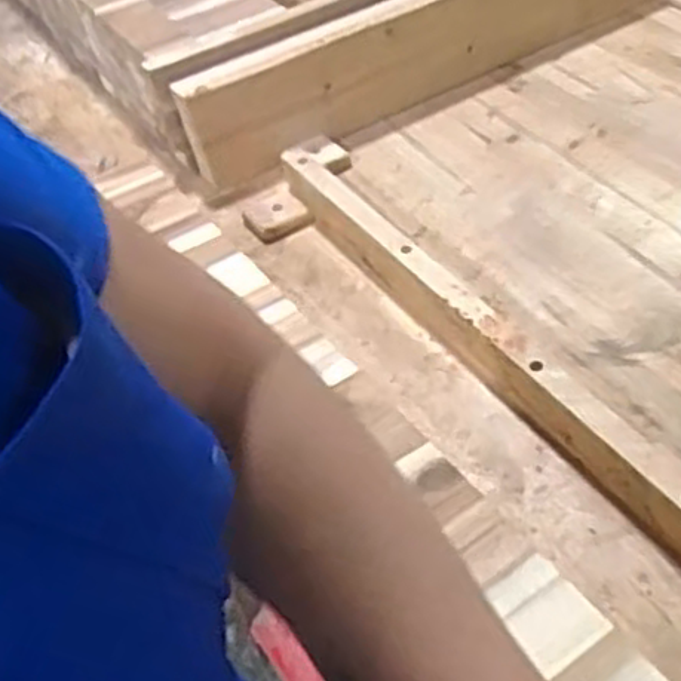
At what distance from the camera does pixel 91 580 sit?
248mm

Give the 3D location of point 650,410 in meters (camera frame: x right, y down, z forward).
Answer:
(0.219, 0.050, 0.656)

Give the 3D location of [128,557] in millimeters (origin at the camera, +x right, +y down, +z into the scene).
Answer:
(-51, 54, 259)

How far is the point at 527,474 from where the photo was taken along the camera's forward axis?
0.639 meters

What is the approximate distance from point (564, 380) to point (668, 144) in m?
0.369

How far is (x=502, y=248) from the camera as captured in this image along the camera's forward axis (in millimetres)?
813

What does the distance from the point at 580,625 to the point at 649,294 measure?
1.155ft

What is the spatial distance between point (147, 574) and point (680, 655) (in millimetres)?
372

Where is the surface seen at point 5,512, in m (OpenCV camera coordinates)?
(-0.072, 0.038, 0.232)

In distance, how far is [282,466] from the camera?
37.2cm

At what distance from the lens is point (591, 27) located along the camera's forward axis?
3.433 ft

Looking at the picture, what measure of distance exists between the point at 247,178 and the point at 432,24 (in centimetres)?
25.7

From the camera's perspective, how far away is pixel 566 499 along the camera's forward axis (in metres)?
0.620

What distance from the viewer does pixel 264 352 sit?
0.381m

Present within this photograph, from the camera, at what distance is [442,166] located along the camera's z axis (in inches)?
36.42

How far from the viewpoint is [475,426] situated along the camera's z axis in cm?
67.8
